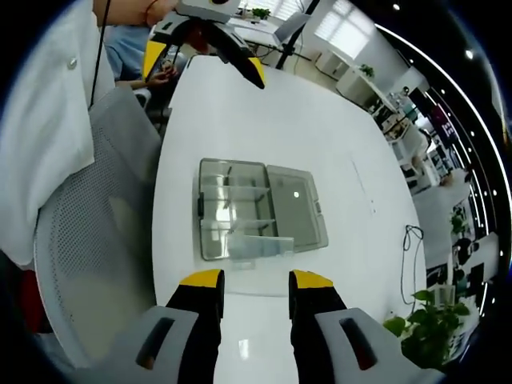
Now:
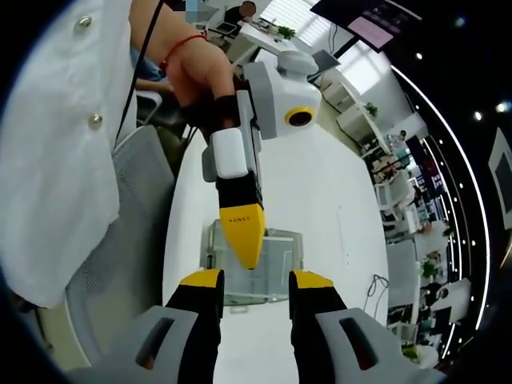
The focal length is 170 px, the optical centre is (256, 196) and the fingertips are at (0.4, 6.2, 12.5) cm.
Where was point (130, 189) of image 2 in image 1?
[109, 140]
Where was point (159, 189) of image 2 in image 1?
[144, 149]
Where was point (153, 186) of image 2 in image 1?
[135, 142]
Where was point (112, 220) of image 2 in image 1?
[86, 162]
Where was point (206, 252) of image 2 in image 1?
[196, 198]
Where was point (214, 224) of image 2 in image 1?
[201, 162]
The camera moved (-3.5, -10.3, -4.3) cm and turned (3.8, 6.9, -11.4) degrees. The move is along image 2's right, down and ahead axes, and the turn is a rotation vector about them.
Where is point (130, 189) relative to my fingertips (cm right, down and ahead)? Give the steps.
Same point in image 1: (109, 140)
Lens distortion: too large to triangulate
Depth by eye ≈ 18.9 cm
Right of the camera ≈ -17.5 cm
Down from the camera ≈ -1.0 cm
From the fingertips = (right, down, depth) − fingertips = (-17.5, -1.0, 18.9) − (0.4, 6.2, 12.5) = (-17.9, -7.2, 6.4) cm
Between the fingers? no
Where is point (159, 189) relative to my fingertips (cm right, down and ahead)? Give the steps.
Same point in image 1: (144, 149)
Lens distortion: too large to triangulate
Depth by eye ≈ 27.6 cm
Right of the camera ≈ -17.8 cm
Down from the camera ≈ -1.3 cm
From the fingertips = (right, down, depth) − fingertips = (-17.8, -1.3, 27.6) − (0.4, 6.2, 12.5) = (-18.2, -7.5, 15.1) cm
Between the fingers? no
